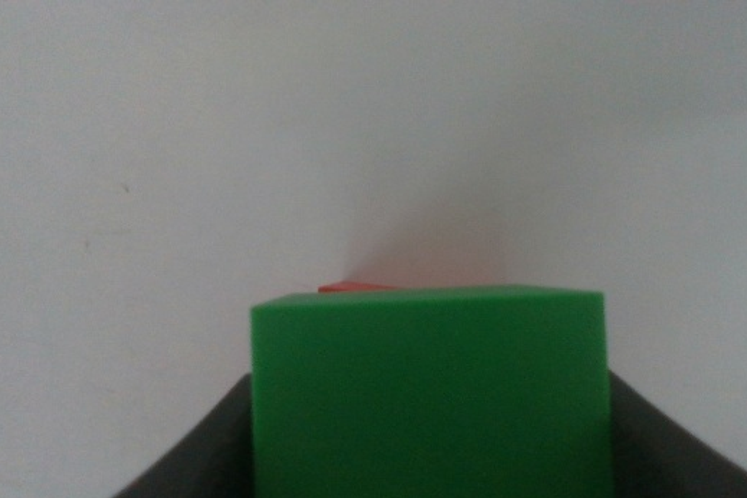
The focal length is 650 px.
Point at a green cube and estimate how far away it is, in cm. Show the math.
Position in the image: (432, 390)
Edges: (253, 406), (607, 400)
Size in the image = sqrt((607 - 253)**2 + (406 - 400)**2) = 354 px
Actual size ~ 5.4 cm
Depth = focal length * actual size / size in the image = 650 * 5.4 / 354 = 9.9 cm
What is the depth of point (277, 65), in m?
0.192
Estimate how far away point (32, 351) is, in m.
0.190
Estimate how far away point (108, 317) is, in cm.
19.0
